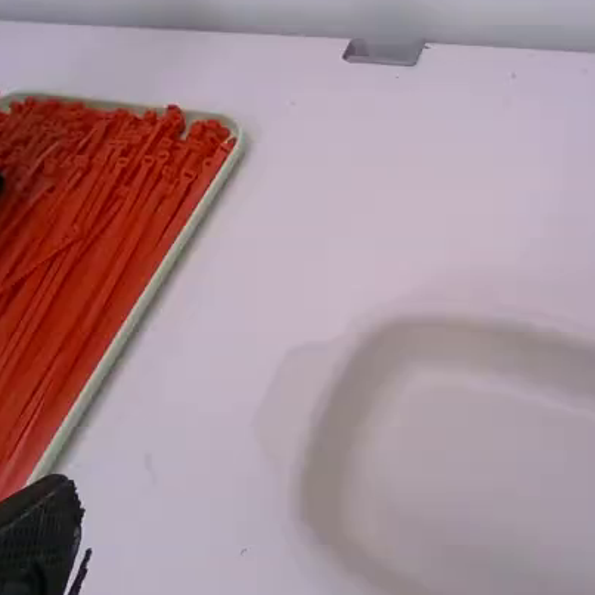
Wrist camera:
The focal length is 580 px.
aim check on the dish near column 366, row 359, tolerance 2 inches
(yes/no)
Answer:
no
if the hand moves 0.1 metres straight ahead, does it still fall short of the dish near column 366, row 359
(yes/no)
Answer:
yes
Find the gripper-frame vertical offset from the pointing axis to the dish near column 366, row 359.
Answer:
3.3 inches down
